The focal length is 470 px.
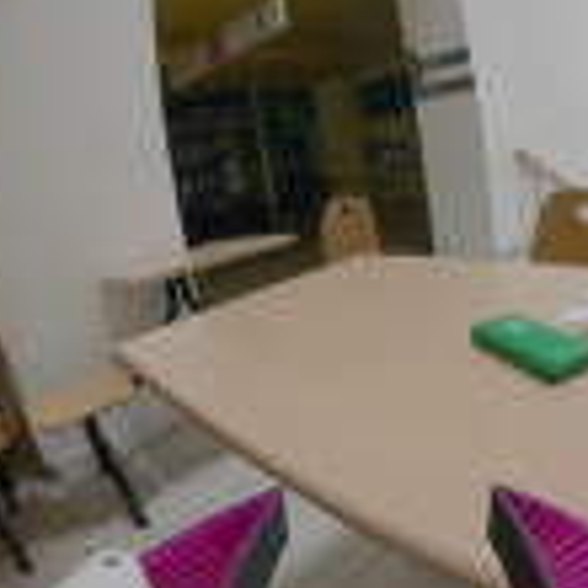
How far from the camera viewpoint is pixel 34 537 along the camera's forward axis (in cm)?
141.1

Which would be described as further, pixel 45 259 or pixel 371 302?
pixel 45 259

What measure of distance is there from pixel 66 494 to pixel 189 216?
19.079 feet

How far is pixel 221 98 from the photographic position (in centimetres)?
720.5

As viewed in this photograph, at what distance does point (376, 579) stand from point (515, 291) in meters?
0.84

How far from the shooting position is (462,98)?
3246 mm

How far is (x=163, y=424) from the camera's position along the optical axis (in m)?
2.09

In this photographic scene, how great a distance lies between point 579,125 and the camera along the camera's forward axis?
3996 mm

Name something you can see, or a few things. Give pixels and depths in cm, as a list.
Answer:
- light wooden table (403,392): 40.6 cm
- white pillar (66,72): 153.5 cm

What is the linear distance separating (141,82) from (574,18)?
483.4 centimetres

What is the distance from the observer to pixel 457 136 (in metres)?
3.40

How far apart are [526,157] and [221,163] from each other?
16.542 feet

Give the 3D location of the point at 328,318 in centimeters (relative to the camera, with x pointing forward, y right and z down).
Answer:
(66.2, 4.8, 3.4)

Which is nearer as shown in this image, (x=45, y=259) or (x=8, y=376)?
(x=8, y=376)

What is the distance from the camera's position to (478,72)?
3097 mm

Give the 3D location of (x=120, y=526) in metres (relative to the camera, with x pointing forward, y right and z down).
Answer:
(1.440, -0.661, 0.801)

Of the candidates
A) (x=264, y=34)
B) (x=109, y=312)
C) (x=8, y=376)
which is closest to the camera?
(x=8, y=376)

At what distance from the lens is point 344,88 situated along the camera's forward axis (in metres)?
7.43
